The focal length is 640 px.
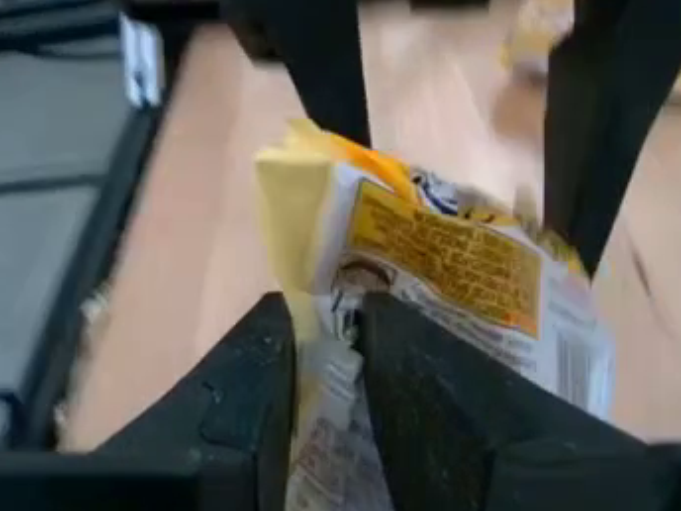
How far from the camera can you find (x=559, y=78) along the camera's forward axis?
0.155 metres

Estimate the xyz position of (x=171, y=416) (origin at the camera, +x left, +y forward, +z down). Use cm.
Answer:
(1.7, 6.5, 1.6)

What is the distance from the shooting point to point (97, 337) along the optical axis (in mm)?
276

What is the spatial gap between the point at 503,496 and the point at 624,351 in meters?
0.203

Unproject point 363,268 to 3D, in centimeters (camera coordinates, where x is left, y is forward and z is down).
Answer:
(-0.4, 11.7, 0.2)

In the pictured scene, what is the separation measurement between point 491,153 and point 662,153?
77mm

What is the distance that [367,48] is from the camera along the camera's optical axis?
42.7 cm

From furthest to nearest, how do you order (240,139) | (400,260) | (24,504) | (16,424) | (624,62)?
(240,139)
(16,424)
(624,62)
(400,260)
(24,504)

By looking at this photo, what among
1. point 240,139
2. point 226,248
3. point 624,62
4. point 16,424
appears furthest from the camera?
point 240,139

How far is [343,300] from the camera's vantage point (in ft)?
0.377

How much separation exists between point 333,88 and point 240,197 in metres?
0.200

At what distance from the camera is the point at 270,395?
2.82 inches

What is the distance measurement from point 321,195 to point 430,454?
0.048 meters

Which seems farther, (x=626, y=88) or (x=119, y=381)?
(x=119, y=381)

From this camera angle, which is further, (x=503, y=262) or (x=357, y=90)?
(x=357, y=90)

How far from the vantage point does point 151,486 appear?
0.036m

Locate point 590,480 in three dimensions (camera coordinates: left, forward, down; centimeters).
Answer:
(-1.8, 5.2, 1.7)

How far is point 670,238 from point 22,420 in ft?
0.904

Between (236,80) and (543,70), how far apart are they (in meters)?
0.188

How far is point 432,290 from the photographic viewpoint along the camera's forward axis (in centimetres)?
11.7

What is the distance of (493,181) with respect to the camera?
1.056 feet

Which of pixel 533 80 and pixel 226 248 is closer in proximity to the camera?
pixel 226 248

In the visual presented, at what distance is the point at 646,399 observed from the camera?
0.235 m
